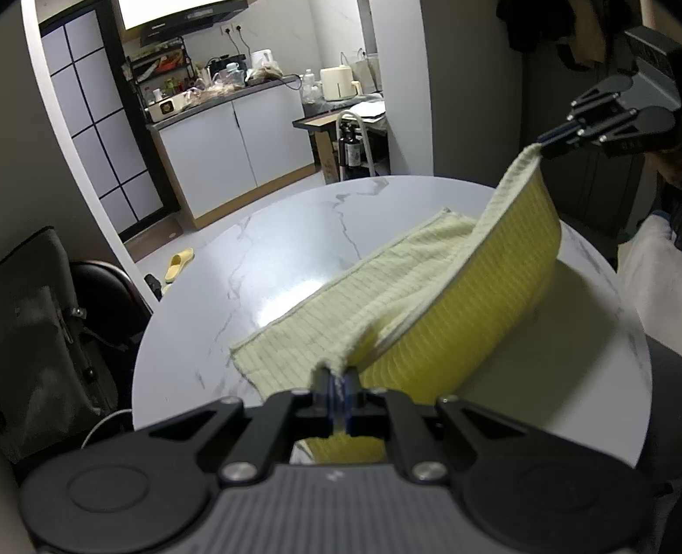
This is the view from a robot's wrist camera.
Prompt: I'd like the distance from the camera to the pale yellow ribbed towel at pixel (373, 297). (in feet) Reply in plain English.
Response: Somewhere near 1.0 feet.

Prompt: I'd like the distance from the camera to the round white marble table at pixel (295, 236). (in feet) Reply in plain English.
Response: Somewhere near 1.4 feet.

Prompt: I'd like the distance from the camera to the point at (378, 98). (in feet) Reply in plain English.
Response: Somewhere near 6.1 feet.

